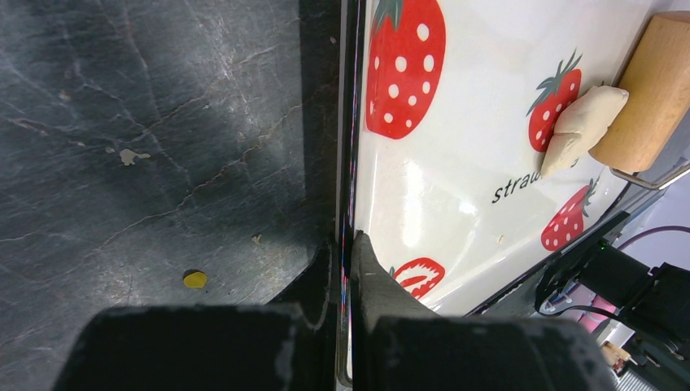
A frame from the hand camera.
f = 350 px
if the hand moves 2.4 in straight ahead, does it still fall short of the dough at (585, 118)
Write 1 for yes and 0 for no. 1
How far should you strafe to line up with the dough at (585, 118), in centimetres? The lateral move that lines the hand up with the dough at (585, 118) is 14.2 cm to the right.
